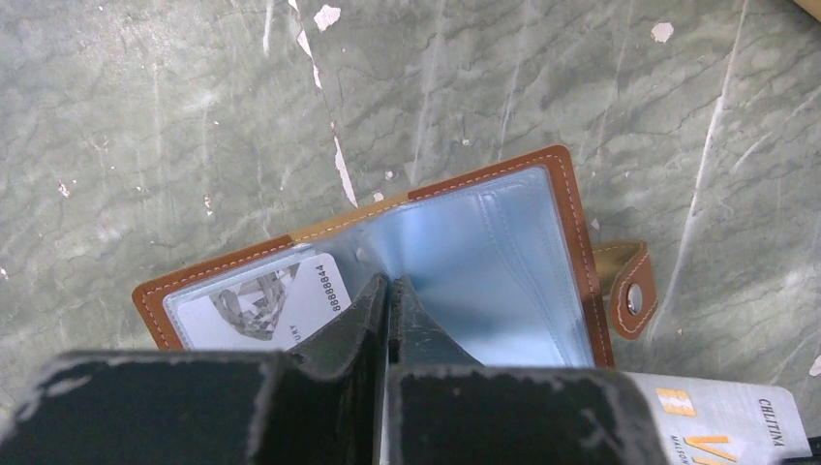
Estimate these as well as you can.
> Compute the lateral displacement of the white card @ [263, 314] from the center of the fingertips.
left 1.7 in
